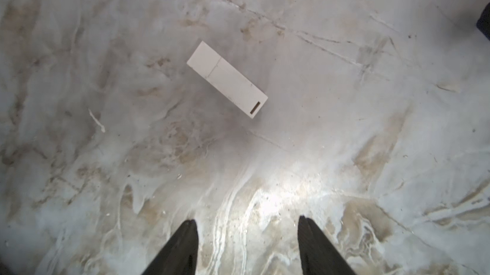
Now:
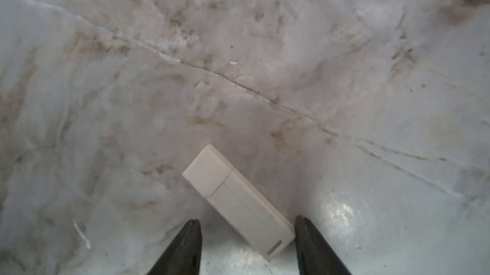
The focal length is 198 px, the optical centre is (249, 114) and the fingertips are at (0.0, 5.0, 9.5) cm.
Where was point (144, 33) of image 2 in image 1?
out of view
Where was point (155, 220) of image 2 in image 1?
[158, 103]
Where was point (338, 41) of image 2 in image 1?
out of view
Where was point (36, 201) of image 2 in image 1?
[54, 97]
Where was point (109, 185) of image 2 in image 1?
[119, 78]
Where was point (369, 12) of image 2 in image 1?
out of view
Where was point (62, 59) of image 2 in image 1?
out of view
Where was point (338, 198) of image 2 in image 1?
[287, 73]
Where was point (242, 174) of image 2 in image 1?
[225, 60]
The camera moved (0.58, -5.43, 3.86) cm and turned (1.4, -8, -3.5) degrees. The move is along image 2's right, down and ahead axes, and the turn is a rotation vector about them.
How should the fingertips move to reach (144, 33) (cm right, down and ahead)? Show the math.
Match in image 1: out of view, so can't triangulate
Estimated depth ~ 8.8 cm
Right of the camera ~ -4.7 cm
Down from the camera ~ -3.4 cm
From the fingertips = (right, down, depth) - fingertips = (-4.7, -3.4, 8.8) - (0.0, 5.0, 9.5) = (-4.7, -8.4, -0.7) cm
Would the fingertips close on that exact spot? no
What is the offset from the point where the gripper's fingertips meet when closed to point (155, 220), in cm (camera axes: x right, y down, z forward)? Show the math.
Match in image 1: (158, 103)
Lens distortion: small
With the camera's turn undone = (158, 103) rotated by (-1.4, 8, 3.5) degrees = (190, 104)
Disparity in y = 104 - 220 = -116 px
Pixels from centre = 104 - 114 = -10 px
Depth = (focal length * move down - pixels from centre * move ahead) / disparity = (198 * (-5.43) - (-10) * 3.86) / (-116) = (-1075.14 - (-38.6)) / (-116) = -1036.54 / (-116) = 8.9 cm
Right of the camera ~ -4.3 cm
Down from the camera ~ 4.5 cm
From the fingertips = (right, down, depth) - fingertips = (-4.3, 4.5, 8.9) - (0.0, 5.0, 9.5) = (-4.3, -0.5, -0.6) cm
Would the fingertips close on that exact spot? maybe
